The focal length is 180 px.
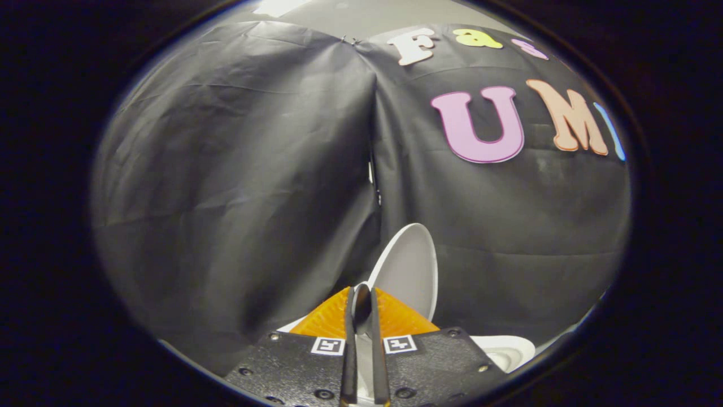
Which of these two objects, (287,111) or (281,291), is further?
(287,111)

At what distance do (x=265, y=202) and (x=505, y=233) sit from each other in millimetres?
684

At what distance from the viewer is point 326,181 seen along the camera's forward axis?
45.7 centimetres

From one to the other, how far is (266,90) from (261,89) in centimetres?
2.0

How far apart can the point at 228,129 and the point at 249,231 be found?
1.057 feet

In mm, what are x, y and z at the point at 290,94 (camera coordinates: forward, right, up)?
(419, -236, 401)

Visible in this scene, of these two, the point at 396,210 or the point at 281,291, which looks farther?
the point at 396,210

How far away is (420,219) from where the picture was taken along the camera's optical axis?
621 mm

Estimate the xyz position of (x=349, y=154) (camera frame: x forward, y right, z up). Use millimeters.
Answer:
(515, -51, 181)

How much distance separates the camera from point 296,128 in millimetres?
418

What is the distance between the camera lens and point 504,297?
435mm

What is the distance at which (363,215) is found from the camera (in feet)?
1.71

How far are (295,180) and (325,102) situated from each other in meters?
0.31

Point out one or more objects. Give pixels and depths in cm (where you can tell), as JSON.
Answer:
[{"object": "black cloth booth wall", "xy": [237, 169], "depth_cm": 34.6}, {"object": "pale ceiling strip", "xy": [361, 14]}, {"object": "white toilet lid", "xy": [411, 270]}]

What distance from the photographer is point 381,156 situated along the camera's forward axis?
0.60 m

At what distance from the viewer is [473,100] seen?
42.7 cm

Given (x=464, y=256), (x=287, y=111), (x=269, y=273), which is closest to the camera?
(x=269, y=273)

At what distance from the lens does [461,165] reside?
516mm
